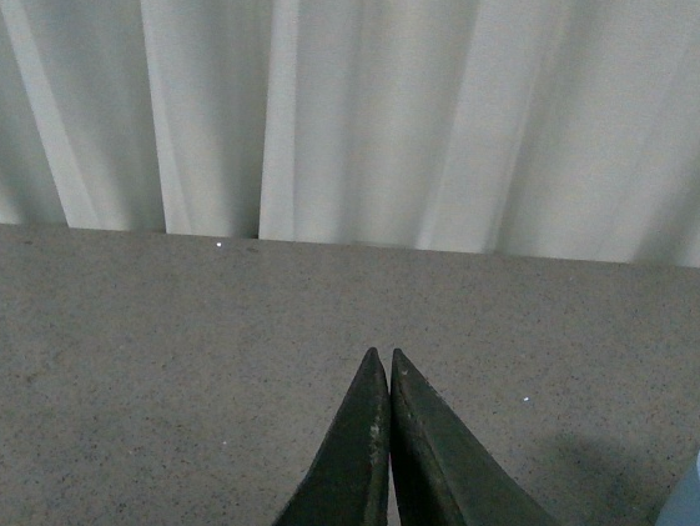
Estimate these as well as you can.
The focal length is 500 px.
Please tell me the depth of the spot at pixel (575, 334) as seen from the camera.
52.9 cm.

How far away from the viewer does the spot at pixel (321, 106) sit?
54.7 cm.

what's the gap in depth from the spot at pixel (141, 381) to the spot at pixel (518, 228)
21.3 cm.

What depth would a depth sensor at the camera report for the spot at pixel (253, 109)?
58.7 cm.

Calculate the distance from the spot at pixel (141, 381) to the spot at pixel (518, 228).
48.2 cm.

whether the spot at pixel (494, 372) is farther from the viewer than the spot at pixel (107, 128)
(Y/N)
N.

